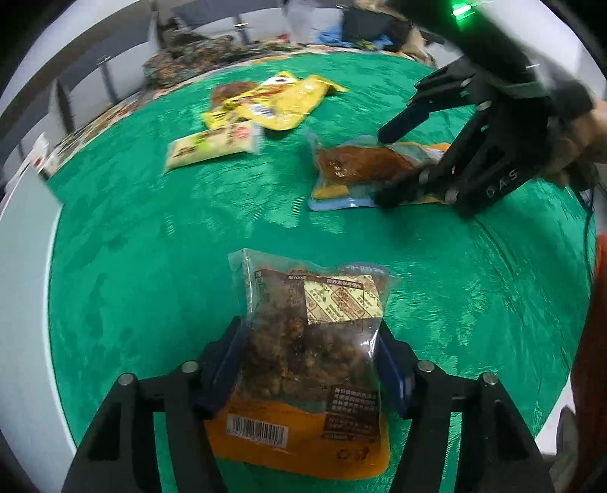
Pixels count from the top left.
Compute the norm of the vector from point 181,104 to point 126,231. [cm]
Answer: It's about 28.7 centimeters.
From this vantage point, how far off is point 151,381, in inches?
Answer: I'd say 2.6 inches.
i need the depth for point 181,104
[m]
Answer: Close to 0.304 meters.
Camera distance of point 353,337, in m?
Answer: That's 0.099 meters.
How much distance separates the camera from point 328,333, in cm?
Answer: Estimated at 10.0 centimeters.
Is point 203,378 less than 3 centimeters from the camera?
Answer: no
